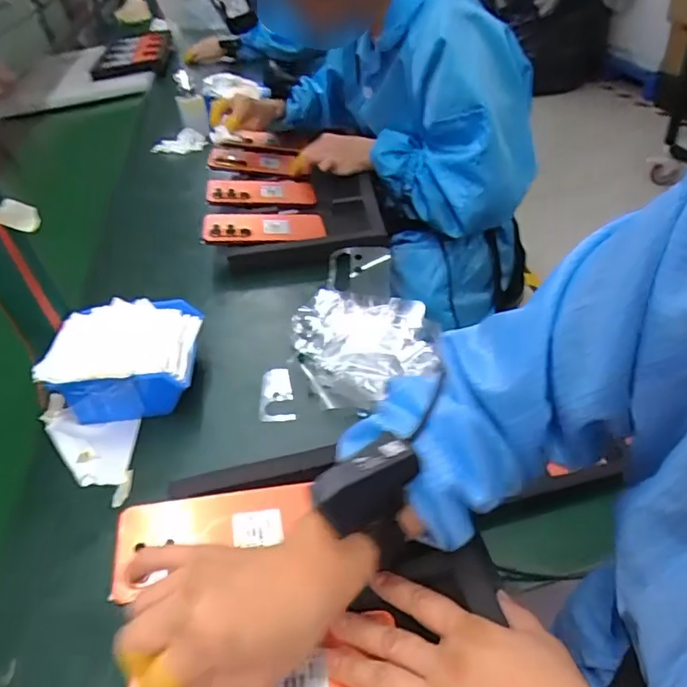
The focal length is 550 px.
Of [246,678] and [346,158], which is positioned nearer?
[246,678]

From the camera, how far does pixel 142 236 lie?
0.892 m

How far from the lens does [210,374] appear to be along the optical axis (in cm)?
60.9

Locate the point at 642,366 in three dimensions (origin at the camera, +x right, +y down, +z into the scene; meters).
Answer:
(0.150, 0.012, 0.273)

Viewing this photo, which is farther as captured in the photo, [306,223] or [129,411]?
[306,223]

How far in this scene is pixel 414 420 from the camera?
0.354 meters

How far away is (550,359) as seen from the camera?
12.57 inches

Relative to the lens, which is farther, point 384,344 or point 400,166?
point 400,166

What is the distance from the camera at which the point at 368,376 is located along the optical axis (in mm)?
562

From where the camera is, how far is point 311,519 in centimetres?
34.1

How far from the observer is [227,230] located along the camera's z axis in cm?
74.5

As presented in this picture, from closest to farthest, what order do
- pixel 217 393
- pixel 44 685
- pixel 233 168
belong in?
1. pixel 44 685
2. pixel 217 393
3. pixel 233 168

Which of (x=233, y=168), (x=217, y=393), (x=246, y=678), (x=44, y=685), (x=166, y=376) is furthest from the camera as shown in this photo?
(x=233, y=168)

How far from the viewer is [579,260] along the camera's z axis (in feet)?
1.052

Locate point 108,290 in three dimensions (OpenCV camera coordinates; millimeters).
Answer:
(-434, -98, 1008)

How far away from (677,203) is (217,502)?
364 mm

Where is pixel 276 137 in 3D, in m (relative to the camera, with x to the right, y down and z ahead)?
(-0.125, -0.384, 1.015)

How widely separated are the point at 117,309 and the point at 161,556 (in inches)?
12.56

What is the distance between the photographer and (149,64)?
155.6 centimetres

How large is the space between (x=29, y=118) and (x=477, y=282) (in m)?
1.382

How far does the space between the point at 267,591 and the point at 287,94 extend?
991mm

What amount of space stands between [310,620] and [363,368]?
0.296m

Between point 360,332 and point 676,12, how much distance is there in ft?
5.652
